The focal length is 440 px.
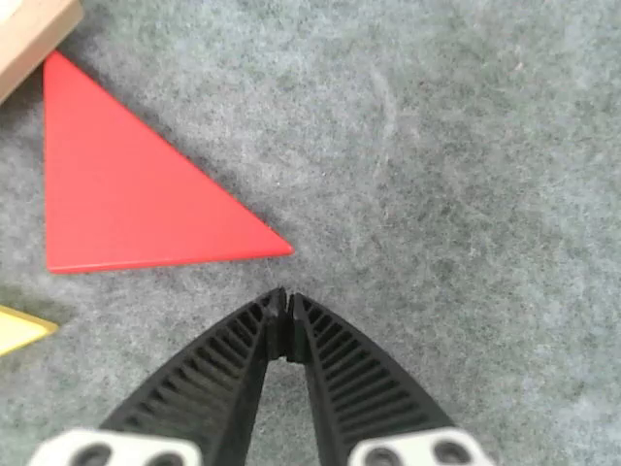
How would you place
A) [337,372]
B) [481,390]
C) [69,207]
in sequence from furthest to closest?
[481,390] > [69,207] > [337,372]

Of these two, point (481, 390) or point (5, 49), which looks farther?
point (481, 390)

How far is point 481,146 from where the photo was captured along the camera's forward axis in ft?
0.493

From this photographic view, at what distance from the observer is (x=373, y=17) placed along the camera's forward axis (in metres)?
0.150

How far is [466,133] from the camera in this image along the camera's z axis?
0.150 m

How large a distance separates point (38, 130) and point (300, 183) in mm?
80

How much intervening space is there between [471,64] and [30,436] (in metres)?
0.180

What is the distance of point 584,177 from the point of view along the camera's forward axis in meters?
0.155

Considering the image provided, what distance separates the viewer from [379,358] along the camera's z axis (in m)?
0.097

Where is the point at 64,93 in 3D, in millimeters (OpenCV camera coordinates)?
(-73, -40, 125)

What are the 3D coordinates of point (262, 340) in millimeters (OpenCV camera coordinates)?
(-15, 27, 109)

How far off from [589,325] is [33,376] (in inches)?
6.93

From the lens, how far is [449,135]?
149 mm

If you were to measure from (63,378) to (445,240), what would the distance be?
124 mm

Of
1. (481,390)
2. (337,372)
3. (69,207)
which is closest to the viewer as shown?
(337,372)

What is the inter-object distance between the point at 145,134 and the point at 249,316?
0.201ft

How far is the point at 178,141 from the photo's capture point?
13.9 cm

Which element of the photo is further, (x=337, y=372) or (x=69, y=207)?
(x=69, y=207)

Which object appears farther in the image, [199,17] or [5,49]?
[199,17]

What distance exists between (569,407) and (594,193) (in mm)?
74

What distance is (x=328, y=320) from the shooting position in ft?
0.382

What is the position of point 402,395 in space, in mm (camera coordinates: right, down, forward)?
(16, 33, 88)

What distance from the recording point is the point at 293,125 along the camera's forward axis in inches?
5.65
